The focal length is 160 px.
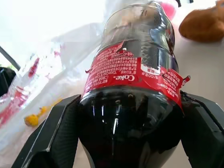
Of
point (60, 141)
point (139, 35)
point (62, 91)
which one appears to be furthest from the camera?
point (62, 91)

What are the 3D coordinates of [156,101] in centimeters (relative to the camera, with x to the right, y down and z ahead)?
(1.9, 0.8, 6.9)

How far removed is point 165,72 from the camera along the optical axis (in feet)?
0.26

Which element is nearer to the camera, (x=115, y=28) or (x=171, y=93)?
(x=171, y=93)

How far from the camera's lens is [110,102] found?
69 mm

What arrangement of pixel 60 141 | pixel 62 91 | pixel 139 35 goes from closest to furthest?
pixel 60 141, pixel 139 35, pixel 62 91

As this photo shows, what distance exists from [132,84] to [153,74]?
1.2cm

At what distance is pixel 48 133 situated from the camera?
0.06 metres

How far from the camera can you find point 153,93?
0.230 ft

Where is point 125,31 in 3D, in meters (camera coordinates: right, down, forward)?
(0.009, -0.034, 0.103)

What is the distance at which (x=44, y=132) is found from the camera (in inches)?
2.43

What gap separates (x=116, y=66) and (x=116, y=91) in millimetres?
16

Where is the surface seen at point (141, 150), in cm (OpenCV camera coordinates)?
(1.3, 2.9, 6.8)

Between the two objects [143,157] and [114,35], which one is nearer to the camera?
[143,157]

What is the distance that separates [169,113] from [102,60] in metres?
0.04

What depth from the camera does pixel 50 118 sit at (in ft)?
0.23

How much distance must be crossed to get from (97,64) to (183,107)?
0.05m

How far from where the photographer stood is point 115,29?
0.11m

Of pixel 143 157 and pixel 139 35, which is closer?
pixel 143 157

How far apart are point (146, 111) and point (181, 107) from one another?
0.03m

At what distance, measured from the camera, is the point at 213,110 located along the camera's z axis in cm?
6.7

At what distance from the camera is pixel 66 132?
70mm
